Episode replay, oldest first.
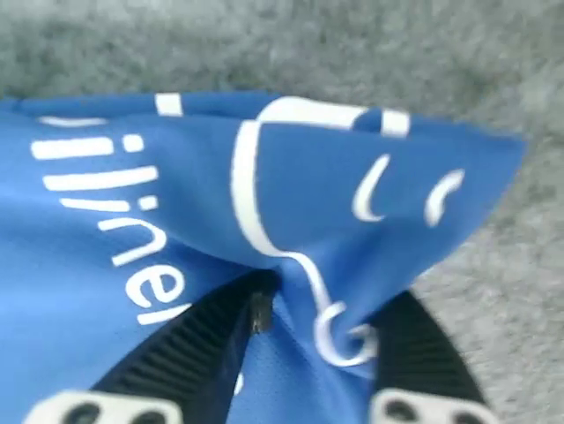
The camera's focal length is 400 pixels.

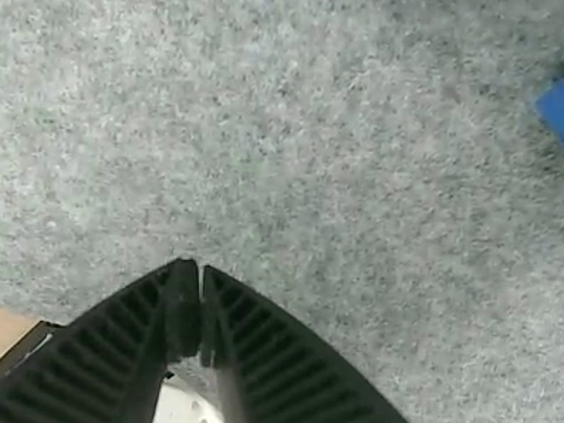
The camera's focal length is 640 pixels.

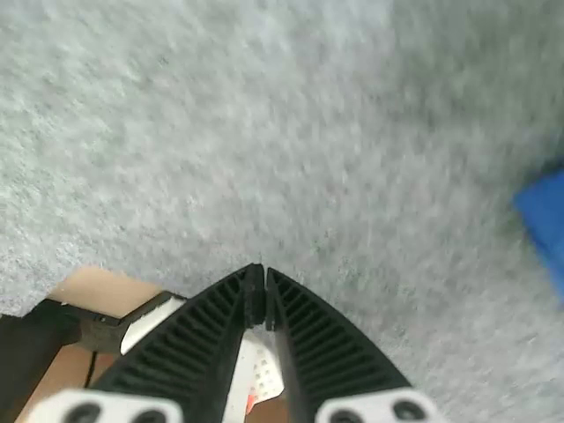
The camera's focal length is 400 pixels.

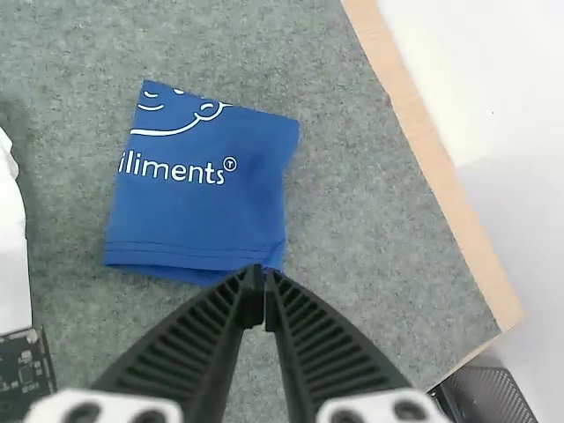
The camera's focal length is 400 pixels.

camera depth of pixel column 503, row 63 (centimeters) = 43.3
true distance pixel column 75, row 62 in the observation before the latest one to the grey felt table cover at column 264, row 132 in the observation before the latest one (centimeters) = 8.0
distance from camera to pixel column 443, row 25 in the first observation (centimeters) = 8.2
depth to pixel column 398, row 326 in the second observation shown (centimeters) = 22.5
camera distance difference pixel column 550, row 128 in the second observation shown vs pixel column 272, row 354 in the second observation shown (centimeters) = 8.5
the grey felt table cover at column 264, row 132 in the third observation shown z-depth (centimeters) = 16.8
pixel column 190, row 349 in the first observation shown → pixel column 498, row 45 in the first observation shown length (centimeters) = 9.5
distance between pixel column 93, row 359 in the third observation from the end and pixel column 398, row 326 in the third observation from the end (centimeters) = 14.4
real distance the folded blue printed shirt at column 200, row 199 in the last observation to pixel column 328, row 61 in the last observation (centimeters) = 23.0
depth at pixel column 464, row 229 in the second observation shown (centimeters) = 21.1
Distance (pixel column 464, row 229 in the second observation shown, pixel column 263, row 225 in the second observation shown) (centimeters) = 6.5
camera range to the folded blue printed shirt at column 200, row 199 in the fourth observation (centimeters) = 31.4
